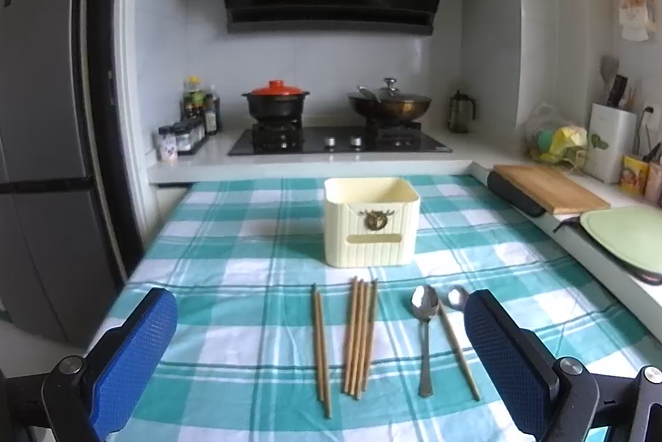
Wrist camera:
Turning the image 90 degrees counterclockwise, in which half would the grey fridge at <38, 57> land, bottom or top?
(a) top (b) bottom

(b)

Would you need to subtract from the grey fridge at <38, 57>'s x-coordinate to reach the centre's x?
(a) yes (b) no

(b)

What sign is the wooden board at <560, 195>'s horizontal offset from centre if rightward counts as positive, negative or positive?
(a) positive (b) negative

(a)

